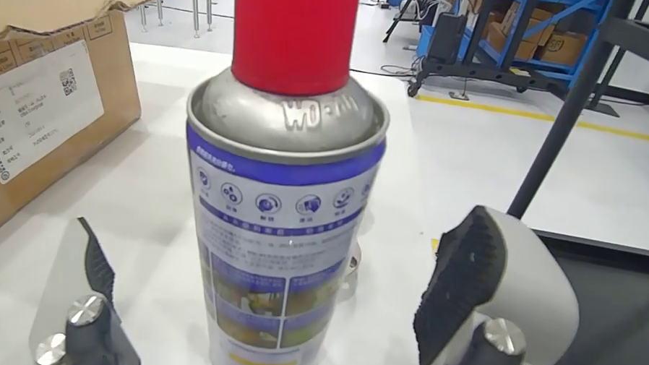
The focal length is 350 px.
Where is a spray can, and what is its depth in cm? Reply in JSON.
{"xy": [286, 138], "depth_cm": 9.2}
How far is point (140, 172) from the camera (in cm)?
33.9
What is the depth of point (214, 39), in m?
3.08
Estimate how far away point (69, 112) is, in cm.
31.2
